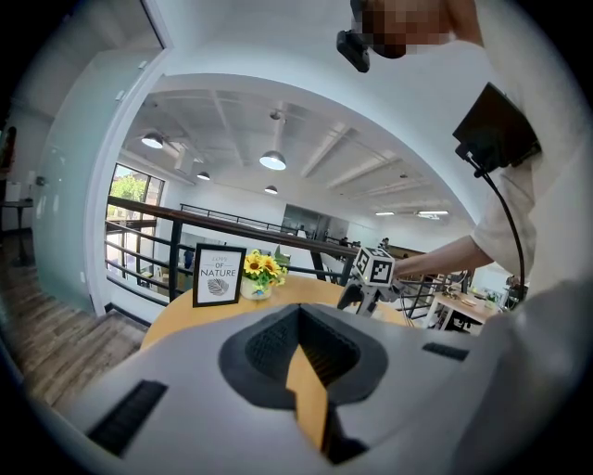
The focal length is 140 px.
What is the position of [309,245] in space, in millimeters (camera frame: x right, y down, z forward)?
(88, 58, 973)

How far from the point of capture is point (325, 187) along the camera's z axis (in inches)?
230.34

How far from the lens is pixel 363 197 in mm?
5257

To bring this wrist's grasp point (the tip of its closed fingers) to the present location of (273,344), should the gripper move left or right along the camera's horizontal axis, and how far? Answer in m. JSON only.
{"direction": "left", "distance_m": 0.023}

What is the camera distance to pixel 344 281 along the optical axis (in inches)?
41.52

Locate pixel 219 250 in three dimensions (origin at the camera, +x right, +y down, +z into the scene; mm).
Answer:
(-226, 40, 373)

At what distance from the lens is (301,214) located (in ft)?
20.087

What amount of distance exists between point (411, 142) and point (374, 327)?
5.872 feet

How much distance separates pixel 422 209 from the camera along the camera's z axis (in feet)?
13.249

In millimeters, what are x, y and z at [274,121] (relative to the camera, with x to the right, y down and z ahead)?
(-532, -2703, 2715)

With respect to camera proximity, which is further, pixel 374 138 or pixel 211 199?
pixel 211 199

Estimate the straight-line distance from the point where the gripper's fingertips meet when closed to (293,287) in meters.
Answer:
0.627

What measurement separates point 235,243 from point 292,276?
4414 mm

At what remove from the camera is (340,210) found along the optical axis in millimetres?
6006

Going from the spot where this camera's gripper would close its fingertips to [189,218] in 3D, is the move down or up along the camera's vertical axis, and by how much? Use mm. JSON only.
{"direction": "up", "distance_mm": 176}

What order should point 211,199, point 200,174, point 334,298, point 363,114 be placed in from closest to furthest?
point 334,298 → point 363,114 → point 200,174 → point 211,199

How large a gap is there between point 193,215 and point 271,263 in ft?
2.283

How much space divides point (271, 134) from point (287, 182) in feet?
8.083

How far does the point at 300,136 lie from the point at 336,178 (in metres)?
2.283

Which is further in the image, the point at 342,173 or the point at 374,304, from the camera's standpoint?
the point at 342,173

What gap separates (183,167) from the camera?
2970 millimetres

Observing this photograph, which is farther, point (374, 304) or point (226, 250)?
point (226, 250)

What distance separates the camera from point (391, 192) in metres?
4.180

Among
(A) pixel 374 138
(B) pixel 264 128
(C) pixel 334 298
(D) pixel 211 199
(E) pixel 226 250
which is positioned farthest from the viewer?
(D) pixel 211 199

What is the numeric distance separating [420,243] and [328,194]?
4.200 meters

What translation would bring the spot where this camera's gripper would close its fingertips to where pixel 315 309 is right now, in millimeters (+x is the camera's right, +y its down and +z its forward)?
(5, 0, -14)

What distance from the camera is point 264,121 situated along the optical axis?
2733mm
